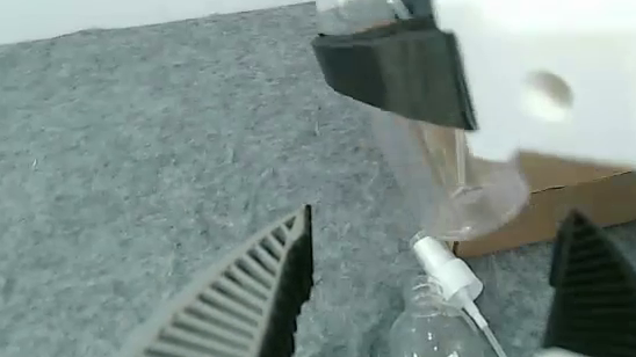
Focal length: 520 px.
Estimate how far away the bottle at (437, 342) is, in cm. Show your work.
Actual span ≈ 4.2 cm
Opposite edges: (389, 345), (482, 340)
Apparent span = √((482 − 389)² + (345 − 340)²) = 93 px
Depth = focal length × actual span / apparent span = 520 × 4.2 / 93 = 23.5 cm
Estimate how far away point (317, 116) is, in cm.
33.4
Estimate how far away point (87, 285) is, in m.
0.261
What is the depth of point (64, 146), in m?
0.323
